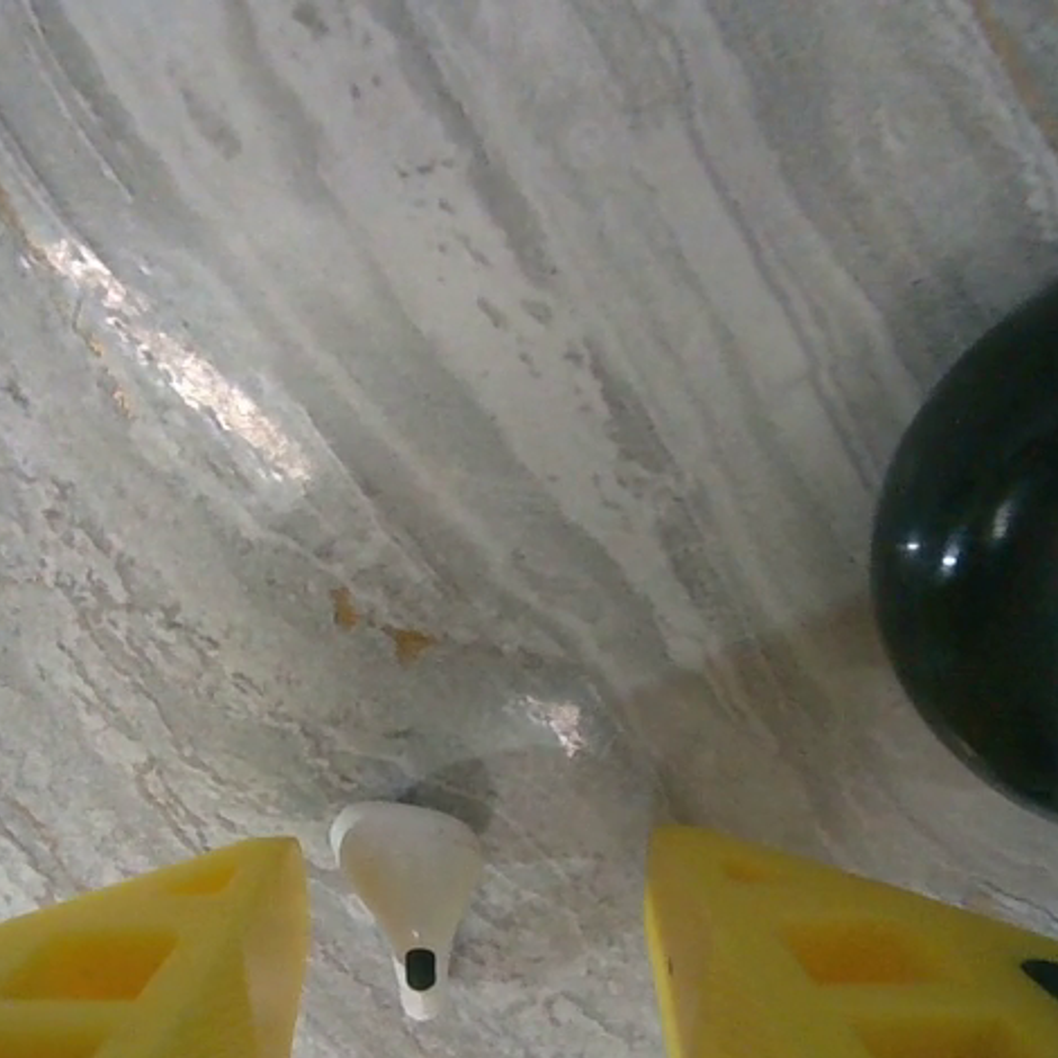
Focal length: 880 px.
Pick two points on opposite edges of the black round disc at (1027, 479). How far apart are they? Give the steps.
Physical span: about 3.9 cm
Endpoints: (1027, 305), (1027, 800)
Span in pixels = 800 - 305 = 495 px
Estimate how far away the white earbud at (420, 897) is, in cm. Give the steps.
Physical span: about 1.3 cm
Endpoints: (377, 917), (480, 871)
Span in pixels = sqrt((480 - 377)^2 + (917 - 871)^2) = 113 px
Distance from the camera = focal length * physical span / span in pixels = 880 * 1.3 / 113 = 10.1 cm
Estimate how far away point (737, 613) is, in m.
0.085
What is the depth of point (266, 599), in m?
0.093
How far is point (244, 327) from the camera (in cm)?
8.2
